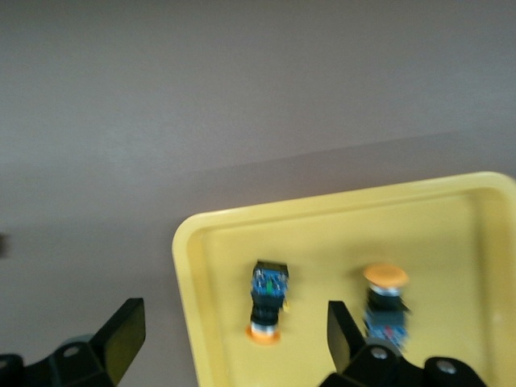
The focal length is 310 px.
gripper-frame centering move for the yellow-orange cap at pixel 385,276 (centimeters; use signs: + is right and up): (+13.3, -3.4)
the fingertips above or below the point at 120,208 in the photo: below
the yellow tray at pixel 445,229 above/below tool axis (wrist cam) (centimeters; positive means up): +0.7
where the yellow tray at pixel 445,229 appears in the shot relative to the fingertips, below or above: above
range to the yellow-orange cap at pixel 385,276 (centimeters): 30.0
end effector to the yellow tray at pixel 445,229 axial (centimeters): 15.0
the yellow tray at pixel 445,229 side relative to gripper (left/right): right
